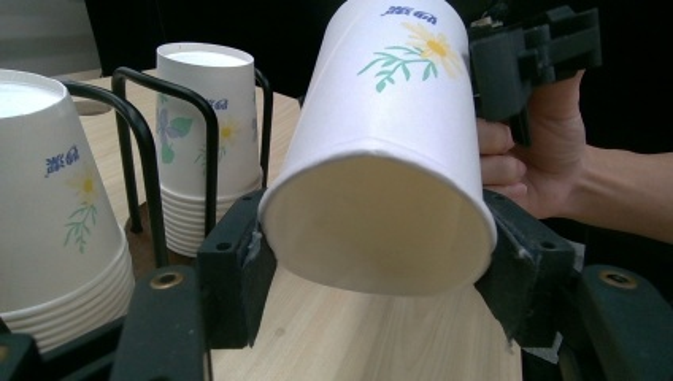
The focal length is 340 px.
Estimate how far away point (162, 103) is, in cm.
19.0
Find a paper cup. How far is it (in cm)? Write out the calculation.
Location: (62, 234)
Endpoints: (62, 84), (62, 294)
Size in pixels = 294 - 84 = 210 px
True size ≈ 8.6 cm
Depth = focal length * true size / size in pixels = 340 * 8.6 / 210 = 13.9 cm
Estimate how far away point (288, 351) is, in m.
0.20
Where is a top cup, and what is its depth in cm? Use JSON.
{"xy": [208, 67], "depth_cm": 18.0}
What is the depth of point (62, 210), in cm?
13.3
